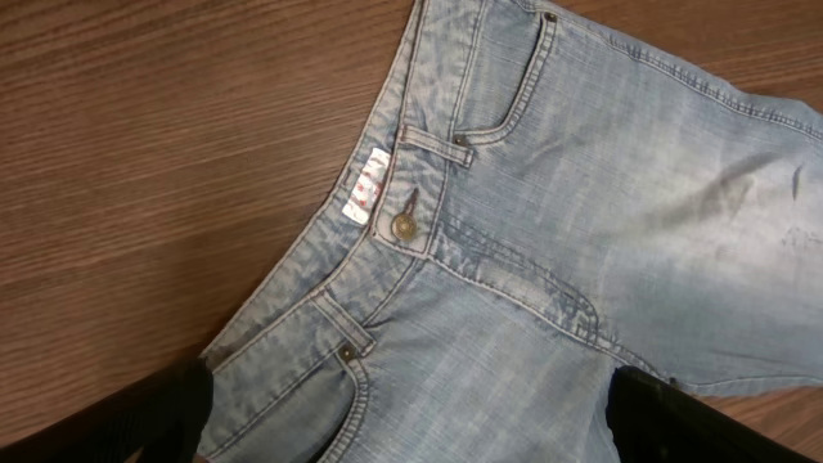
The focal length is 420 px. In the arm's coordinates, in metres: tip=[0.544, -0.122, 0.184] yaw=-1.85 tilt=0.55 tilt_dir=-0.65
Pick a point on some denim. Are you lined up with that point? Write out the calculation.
Denim: pixel (612, 250)
Where the gripper would land: (350, 296)
Offset right in the picture ≈ 0.198 m
Offset up in the picture ≈ 0.034 m
Picture right, in the arm's axes = (cos(yaw), sin(yaw)) = (cos(-1.85), sin(-1.85)) = (-0.276, -0.961)
Picture up, in the arm's axes = (-sin(yaw), cos(yaw)) = (0.961, -0.276)
Move = offset right · picture right + offset up · picture up = 0.198 · (-0.276, -0.961) + 0.034 · (0.961, -0.276) = (-0.022, -0.200) m
Target = tip + move = (0.544, -0.122) + (-0.022, -0.200) = (0.522, -0.322) m
Distance to move = √((-0.022)² + (-0.200)²) = 0.201 m
Lined up (within 0.02 m)? 0.201 ≥ 0.02, so no
